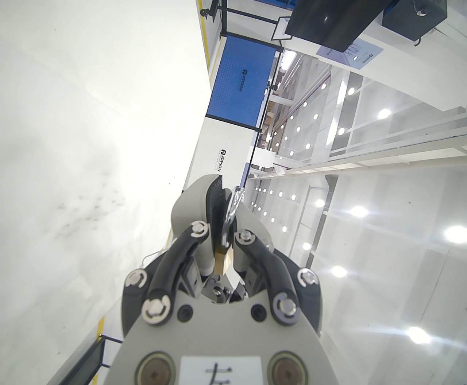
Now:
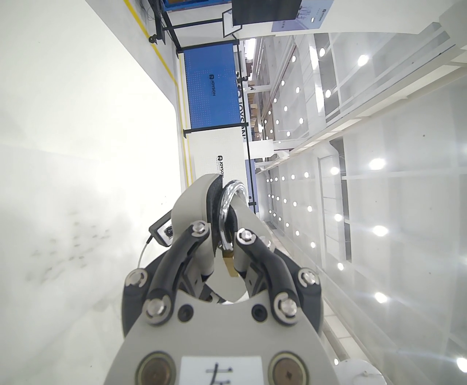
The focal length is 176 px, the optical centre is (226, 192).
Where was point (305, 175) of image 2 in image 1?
[292, 197]
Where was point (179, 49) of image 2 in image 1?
[224, 33]
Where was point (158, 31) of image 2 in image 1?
[212, 7]
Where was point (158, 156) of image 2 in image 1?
[184, 137]
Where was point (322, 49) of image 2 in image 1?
[352, 89]
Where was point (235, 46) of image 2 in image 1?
[277, 52]
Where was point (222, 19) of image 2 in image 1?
[276, 23]
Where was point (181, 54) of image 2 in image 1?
[224, 38]
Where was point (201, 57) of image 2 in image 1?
[241, 49]
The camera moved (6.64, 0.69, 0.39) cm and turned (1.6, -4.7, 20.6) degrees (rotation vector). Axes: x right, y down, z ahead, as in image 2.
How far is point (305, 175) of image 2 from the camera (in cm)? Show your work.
In image 1: (292, 197)
Lens distortion: small
Without the rotation = (292, 197) rotated by (-1.6, 4.7, -20.6) degrees = (307, 175)
Disparity in x = 307 - 305 = 2 px, too small to triangulate
Estimated depth ≈ 715.1 cm
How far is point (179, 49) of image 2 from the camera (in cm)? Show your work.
In image 1: (224, 33)
Lens distortion: too large to triangulate
Estimated depth ≈ 279.9 cm
